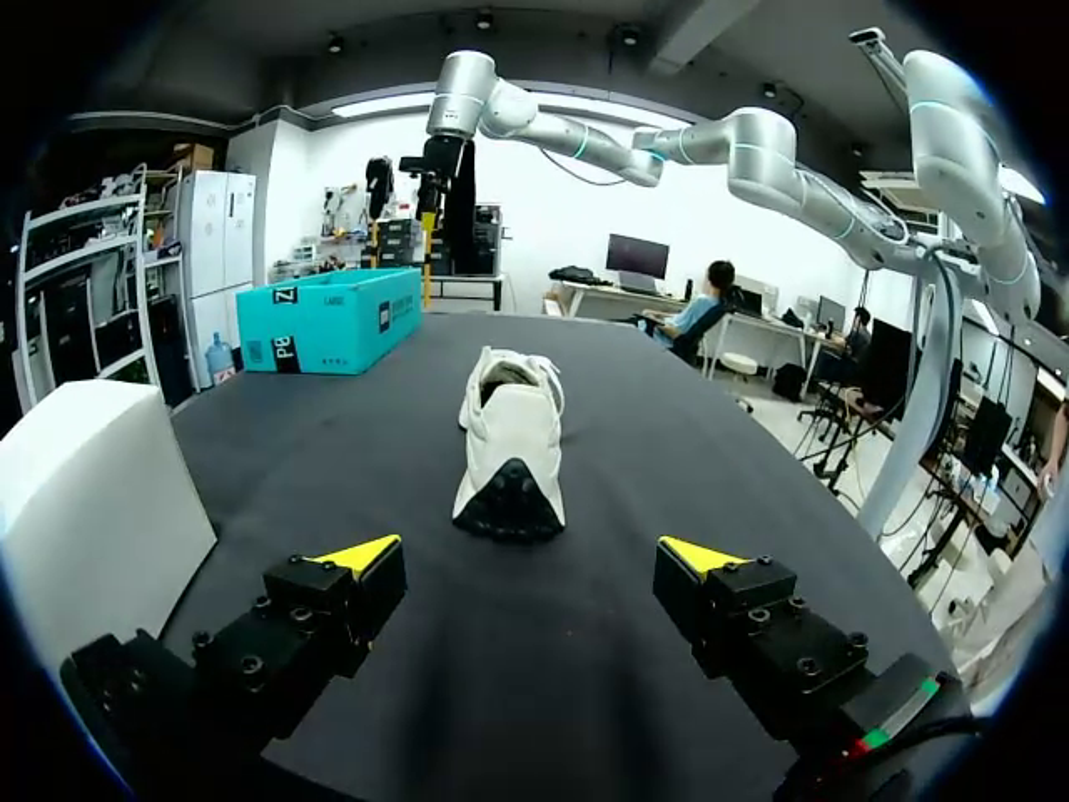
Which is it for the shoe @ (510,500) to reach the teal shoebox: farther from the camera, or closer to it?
farther

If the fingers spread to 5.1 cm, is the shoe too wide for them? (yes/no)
Yes

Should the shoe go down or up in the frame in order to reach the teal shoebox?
up

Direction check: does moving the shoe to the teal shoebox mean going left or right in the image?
left

